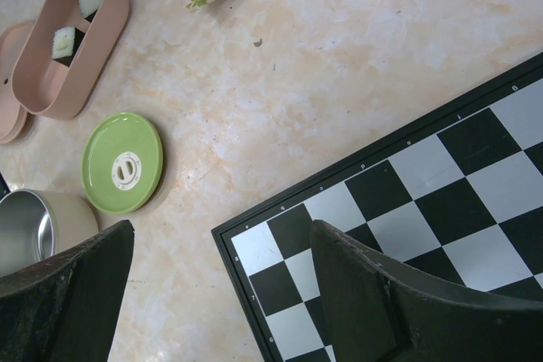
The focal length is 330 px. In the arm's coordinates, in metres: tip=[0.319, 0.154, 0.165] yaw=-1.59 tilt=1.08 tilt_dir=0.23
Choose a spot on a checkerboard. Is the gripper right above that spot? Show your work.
Checkerboard: at (444, 205)
Going straight down, the gripper lands at: (289, 231)
Error right in the picture ≈ 0.111 m
Error up in the picture ≈ 0.018 m
Picture right, in the arm's axes = (cos(yaw), sin(yaw)) = (cos(-1.59), sin(-1.59)) = (-0.019, -1.000)
Picture up, in the arm's axes = (-sin(yaw), cos(yaw)) = (1.000, -0.019)
Move = error right × picture right + error up × picture up = 0.111 × (-0.019, -1.000) + 0.018 × (1.000, -0.019) = (0.016, -0.111) m
Target = tip + move = (0.319, 0.154) + (0.016, -0.111) = (0.335, 0.043) m
Length of the move = √(0.016² + (-0.111)²) = 0.112 m
Lined up (within 0.02 m)? 0.112 ≥ 0.02, so no
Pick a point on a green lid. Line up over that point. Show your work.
Green lid: at (122, 162)
Going straight down, the gripper lands at: (289, 231)
Error right in the picture ≈ -0.191 m
Error up in the picture ≈ 0.076 m
Picture right, in the arm's axes = (cos(yaw), sin(yaw)) = (cos(-1.59), sin(-1.59)) = (-0.019, -1.000)
Picture up, in the arm's axes = (-sin(yaw), cos(yaw)) = (1.000, -0.019)
Move = error right × picture right + error up × picture up = -0.191 × (-0.019, -1.000) + 0.076 × (1.000, -0.019) = (0.080, 0.190) m
Target = tip + move = (0.319, 0.154) + (0.080, 0.190) = (0.399, 0.344) m
Length of the move = √(0.080² + 0.190²) = 0.206 m
Lined up already (within 0.02 m)? 0.206 ≥ 0.02, so no
